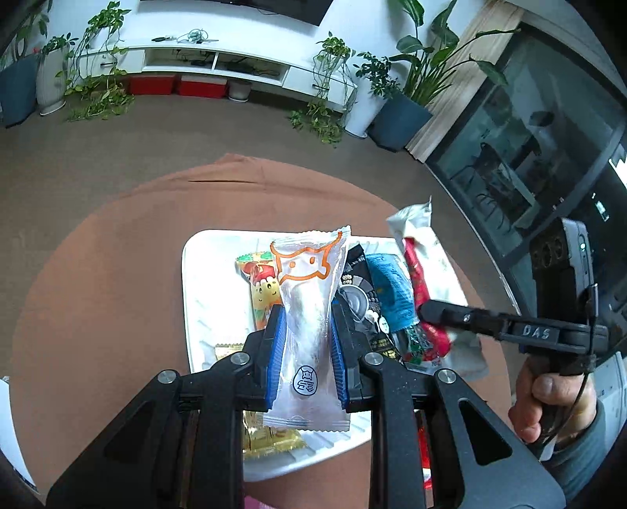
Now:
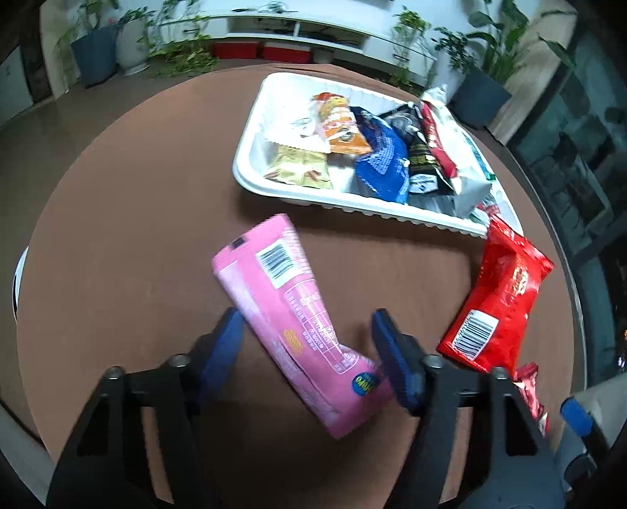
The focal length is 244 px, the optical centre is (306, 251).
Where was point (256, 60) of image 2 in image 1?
[172, 97]
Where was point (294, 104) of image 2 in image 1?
[221, 283]
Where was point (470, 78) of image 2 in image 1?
[392, 103]
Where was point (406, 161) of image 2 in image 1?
hidden
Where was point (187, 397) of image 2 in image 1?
on the gripper
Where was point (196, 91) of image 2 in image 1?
[101, 251]
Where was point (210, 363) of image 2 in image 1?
on the gripper
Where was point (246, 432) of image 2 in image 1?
out of view
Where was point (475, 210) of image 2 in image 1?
hidden
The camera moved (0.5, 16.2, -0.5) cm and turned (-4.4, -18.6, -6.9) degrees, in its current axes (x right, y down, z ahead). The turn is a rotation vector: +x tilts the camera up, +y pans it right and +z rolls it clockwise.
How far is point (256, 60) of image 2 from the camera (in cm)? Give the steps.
Same point in image 1: (172, 97)
Lens distortion: too large to triangulate
Depth ≈ 132.0 cm
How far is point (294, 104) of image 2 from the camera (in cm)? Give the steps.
Same point in image 1: (221, 283)
Lens distortion: too large to triangulate
Depth ≈ 22.5 cm
